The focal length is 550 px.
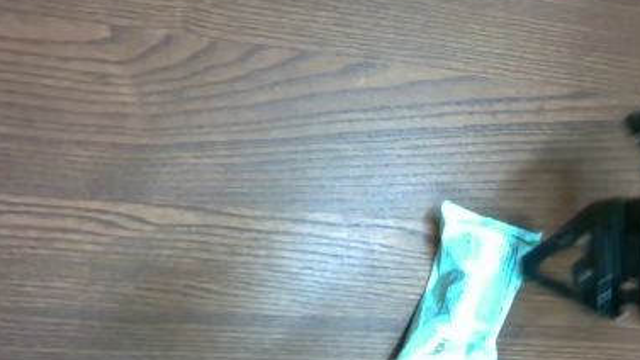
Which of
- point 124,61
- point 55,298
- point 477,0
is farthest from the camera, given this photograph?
point 477,0

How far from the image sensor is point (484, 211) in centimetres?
41.1

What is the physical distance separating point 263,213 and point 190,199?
0.05m

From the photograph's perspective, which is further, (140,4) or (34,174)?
(140,4)

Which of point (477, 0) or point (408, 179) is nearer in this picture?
point (408, 179)

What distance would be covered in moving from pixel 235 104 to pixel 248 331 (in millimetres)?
160

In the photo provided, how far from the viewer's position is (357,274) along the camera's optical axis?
0.40 meters

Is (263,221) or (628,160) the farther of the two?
(628,160)

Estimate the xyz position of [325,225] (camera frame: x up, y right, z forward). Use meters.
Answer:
(-0.033, 0.005, 0.399)

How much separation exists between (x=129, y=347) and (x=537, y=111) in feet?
1.14

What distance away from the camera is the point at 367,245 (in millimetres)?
399

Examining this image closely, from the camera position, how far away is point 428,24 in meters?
0.43

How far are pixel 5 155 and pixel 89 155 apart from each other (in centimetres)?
5.0

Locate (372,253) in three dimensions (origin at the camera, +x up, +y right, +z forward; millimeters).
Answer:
(-54, 39, 399)

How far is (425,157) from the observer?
415mm

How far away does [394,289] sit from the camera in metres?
0.40

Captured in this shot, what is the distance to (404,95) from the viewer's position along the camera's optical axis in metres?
0.42

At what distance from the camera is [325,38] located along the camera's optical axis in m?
0.42

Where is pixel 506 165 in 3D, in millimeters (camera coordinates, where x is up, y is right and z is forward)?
(12, 147, 420)

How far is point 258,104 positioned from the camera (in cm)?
41.1

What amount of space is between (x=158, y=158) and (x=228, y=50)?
0.303 ft

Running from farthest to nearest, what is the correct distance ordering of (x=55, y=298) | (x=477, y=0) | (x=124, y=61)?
(x=477, y=0) > (x=124, y=61) > (x=55, y=298)

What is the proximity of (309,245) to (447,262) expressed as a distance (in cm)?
10.1
